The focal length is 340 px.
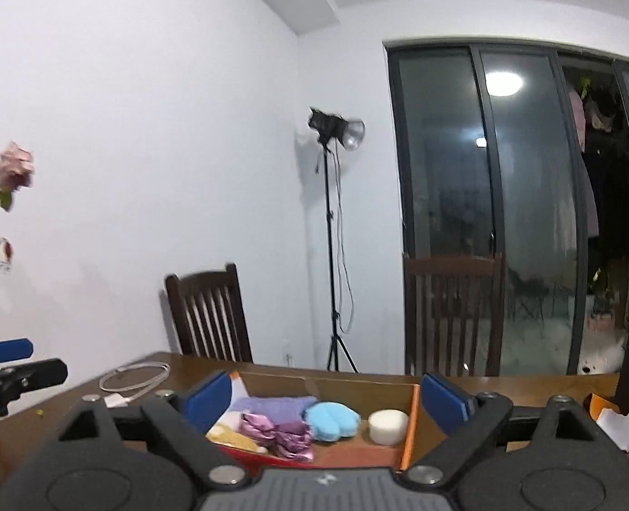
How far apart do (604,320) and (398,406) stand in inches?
109.81

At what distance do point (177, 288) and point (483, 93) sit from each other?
1995mm

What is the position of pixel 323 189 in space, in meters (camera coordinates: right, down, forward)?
(0.054, -0.400, 2.031)

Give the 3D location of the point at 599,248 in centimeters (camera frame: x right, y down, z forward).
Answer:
(234.8, -15.2, 206.6)

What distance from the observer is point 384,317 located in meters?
1.958

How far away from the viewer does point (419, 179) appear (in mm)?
1979

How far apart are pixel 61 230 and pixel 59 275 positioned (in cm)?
11.0

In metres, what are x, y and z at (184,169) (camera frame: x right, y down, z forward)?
(-0.464, -0.318, 1.120)

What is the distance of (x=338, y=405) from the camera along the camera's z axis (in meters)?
0.487

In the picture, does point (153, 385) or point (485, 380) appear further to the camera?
point (153, 385)

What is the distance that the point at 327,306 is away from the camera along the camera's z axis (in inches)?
81.82

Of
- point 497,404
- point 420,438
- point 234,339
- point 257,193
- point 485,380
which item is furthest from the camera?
point 257,193

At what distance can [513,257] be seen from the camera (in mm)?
1808

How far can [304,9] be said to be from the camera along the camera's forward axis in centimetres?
176.0

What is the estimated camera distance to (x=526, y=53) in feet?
5.214

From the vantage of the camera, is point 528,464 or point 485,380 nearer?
point 528,464

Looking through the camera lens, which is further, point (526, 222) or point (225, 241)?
point (526, 222)

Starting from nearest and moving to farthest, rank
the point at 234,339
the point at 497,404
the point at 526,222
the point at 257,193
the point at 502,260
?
the point at 497,404 → the point at 502,260 → the point at 234,339 → the point at 257,193 → the point at 526,222

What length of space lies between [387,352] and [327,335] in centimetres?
39.0

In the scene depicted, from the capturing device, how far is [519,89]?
1.667 metres

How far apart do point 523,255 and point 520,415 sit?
2.095 meters

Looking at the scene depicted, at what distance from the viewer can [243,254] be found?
4.829 feet

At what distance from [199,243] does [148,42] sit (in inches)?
30.91
